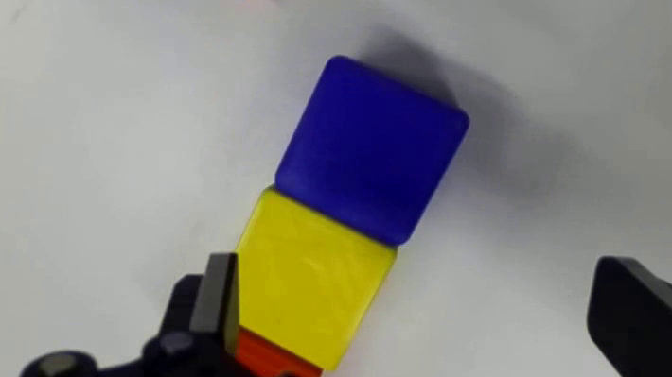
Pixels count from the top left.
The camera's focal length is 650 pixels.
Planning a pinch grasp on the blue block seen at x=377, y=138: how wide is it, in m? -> 0.048 metres
